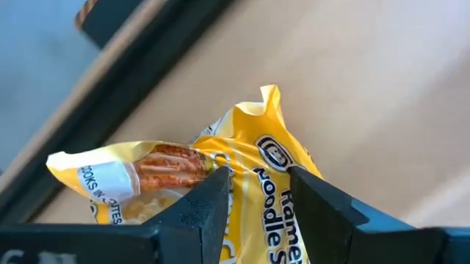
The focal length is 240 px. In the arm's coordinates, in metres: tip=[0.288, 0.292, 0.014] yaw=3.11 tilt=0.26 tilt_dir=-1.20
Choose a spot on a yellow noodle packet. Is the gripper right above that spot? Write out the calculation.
Yellow noodle packet: at (246, 174)
Spot straight below the gripper: (259, 175)
Error right in the image ≈ -0.005 m
Error up in the image ≈ 0.004 m
Image right, in the arm's axes = (cos(yaw), sin(yaw)) = (cos(3.11), sin(3.11)) = (-1.000, 0.032)
Image up, in the arm's axes = (-sin(yaw), cos(yaw)) = (-0.032, -1.000)
Move = error right × image right + error up × image up = -0.005 × (-1.000, 0.032) + 0.004 × (-0.032, -1.000) = (0.005, -0.004) m
Goal = tip + move = (0.288, 0.292) + (0.005, -0.004) = (0.293, 0.288) m
Length of the move = √(0.005² + (-0.004)²) = 0.006 m
Lined up (within 0.02 m)? 0.006 < 0.02, so yes
